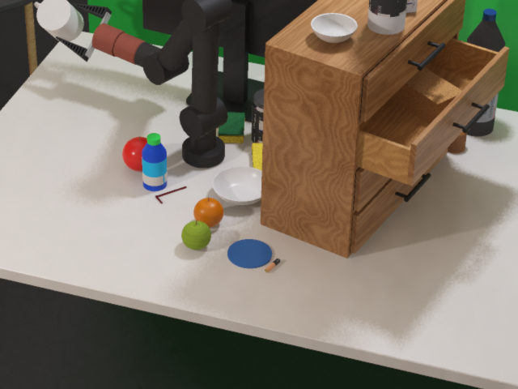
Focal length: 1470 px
Kindly provide the distance between the sponge at (233,128) and the bowl at (239,185). Use m. Tell me briefly.
Answer: 0.20 metres or so.
The point at (180,69) is how far from the mug at (60,19)? Use m. Tell me briefly.
Answer: 0.32 metres
What's the length of the vector from the point at (146,142) to the point at (390,210)? Use m. Tell me briefly.
Answer: Close to 0.57 metres.
how much further is the point at (131,382) than the mug at (60,19) from the cam
Use m. Tell me briefly.
Answer: Approximately 0.56 metres.
distance the point at (508,302) and the point at (131,382)
Use m. Tell me briefly.
Answer: Roughly 1.40 metres in a straight line.
How far from the camera would you say the bowl at (239,185) is? Use m. Answer in a sentence.
Answer: It's 3.29 metres away.
Length of the straight line joining the point at (307,18) and the point at (503,117)? Use m. Tell me briefly.
Answer: Looks like 0.75 metres.
camera to the sponge at (233,128) distance pls
Use m. Tell me briefly.
Answer: Somewhere near 3.43 metres.
